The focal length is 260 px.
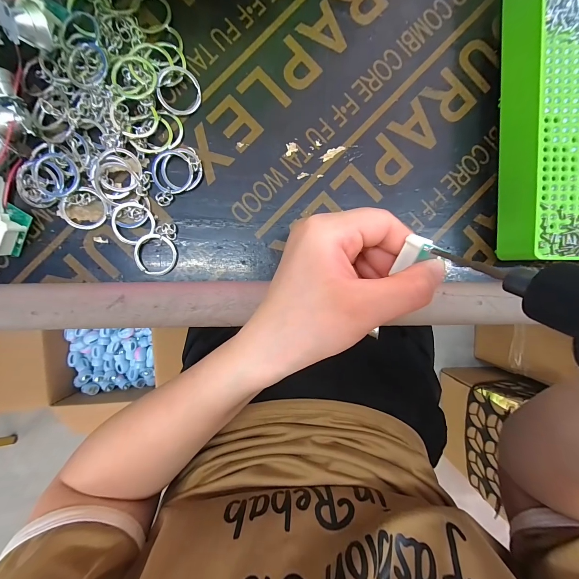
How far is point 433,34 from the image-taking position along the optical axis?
0.652 feet

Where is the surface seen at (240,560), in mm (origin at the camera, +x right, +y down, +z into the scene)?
(-29, 164, 159)

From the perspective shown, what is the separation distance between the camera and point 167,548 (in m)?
0.170

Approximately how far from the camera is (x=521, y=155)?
0.174 meters

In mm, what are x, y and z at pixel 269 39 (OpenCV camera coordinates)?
(-15, -184, 194)

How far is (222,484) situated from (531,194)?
317 millimetres

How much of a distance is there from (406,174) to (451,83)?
0.249ft

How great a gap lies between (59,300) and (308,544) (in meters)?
0.231

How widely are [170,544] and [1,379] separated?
0.948 meters

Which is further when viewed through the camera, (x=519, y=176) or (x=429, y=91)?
(x=429, y=91)

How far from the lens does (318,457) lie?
226mm

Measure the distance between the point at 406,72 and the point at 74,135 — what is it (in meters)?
0.246

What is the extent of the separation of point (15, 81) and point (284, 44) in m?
0.186

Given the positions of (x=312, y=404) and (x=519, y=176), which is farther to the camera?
(x=312, y=404)

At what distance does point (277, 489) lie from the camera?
0.210 meters

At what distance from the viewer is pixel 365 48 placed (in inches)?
7.76

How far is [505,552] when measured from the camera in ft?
0.660

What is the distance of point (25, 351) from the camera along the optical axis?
30.75 inches

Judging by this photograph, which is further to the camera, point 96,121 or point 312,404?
point 312,404

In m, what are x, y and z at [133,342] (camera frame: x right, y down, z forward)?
(-0.470, 0.158, 0.791)

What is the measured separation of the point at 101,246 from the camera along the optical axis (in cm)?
19.3
